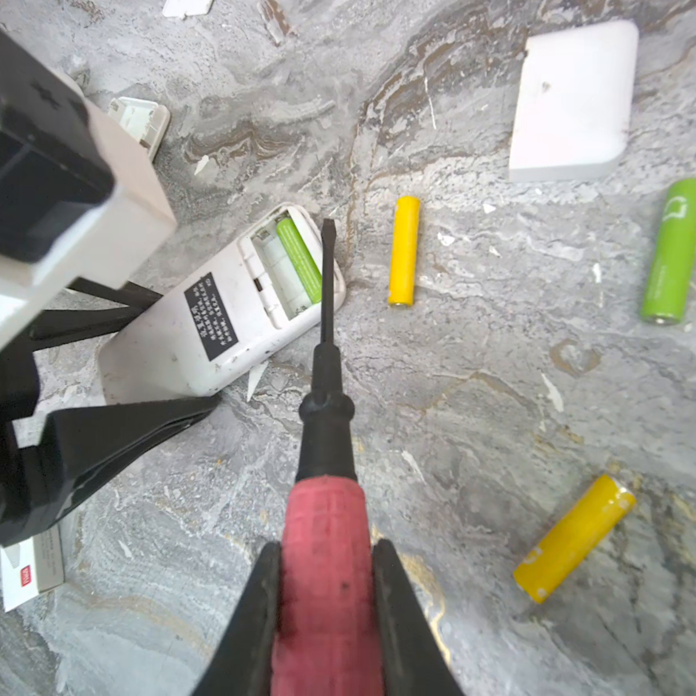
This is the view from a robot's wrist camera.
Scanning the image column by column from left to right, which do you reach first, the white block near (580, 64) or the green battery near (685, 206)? The white block
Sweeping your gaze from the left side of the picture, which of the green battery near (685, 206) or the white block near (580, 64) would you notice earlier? The white block
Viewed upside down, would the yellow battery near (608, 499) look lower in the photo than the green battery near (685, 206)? No
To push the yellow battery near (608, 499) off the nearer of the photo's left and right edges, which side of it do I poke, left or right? Left
